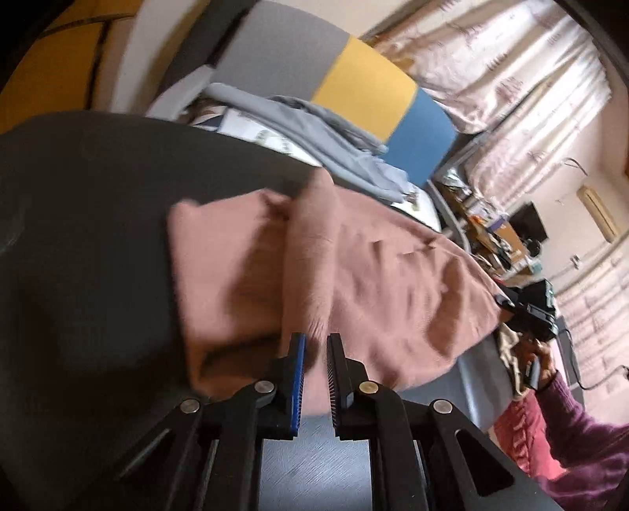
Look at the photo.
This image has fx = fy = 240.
> Next, the distance between the spot at pixel (364, 91) and the pink knitted sweater at pixel (354, 275). Answer in a sentence.
The Euclidean distance from the spot at pixel (364, 91) to the pink knitted sweater at pixel (354, 275) measures 88.8 cm.
> What's the distance to the pink knitted sweater at pixel (354, 275) from the camera position? Answer in a sentence.
The camera is separated from the pink knitted sweater at pixel (354, 275) by 25.4 cm.
> Estimate the camera's range to the spot at pixel (441, 165). Answer in a sentence.
The scene depth at the spot at pixel (441, 165) is 132.7 cm.
